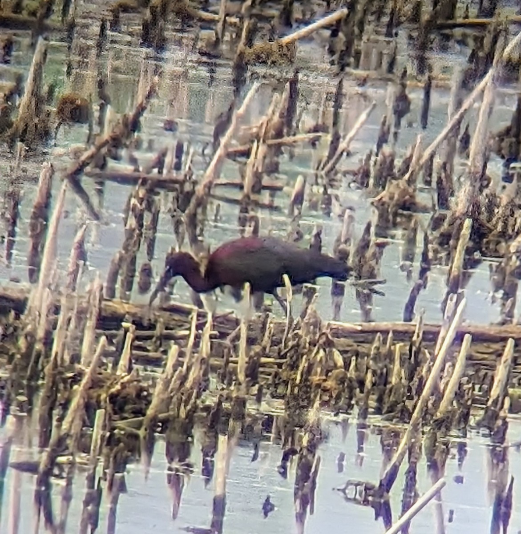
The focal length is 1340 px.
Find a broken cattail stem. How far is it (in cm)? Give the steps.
Location: (423, 401)
Opposite edges: (385, 489), (465, 300)
Size in pixels = √((465 − 385)² + (489 − 300)²) = 205 px
True size ≈ 47.9 cm
Distance from the camera = focal length × true size ÷ size in pixels = 1340 × 47.9 ÷ 205 = 313.1 cm
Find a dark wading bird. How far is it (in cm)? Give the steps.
Location: (252, 266)
Opposite edges: (164, 271), (345, 263)
Size in pixels = √((345 − 164)² + (271 − 263)²) = 181 px
True size ≈ 42.6 cm
Distance from the camera = focal length × true size ÷ size in pixels = 1340 × 42.6 ÷ 181 = 315.4 cm
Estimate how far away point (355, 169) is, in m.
3.166
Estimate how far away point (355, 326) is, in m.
3.140
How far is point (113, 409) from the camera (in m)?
3.148
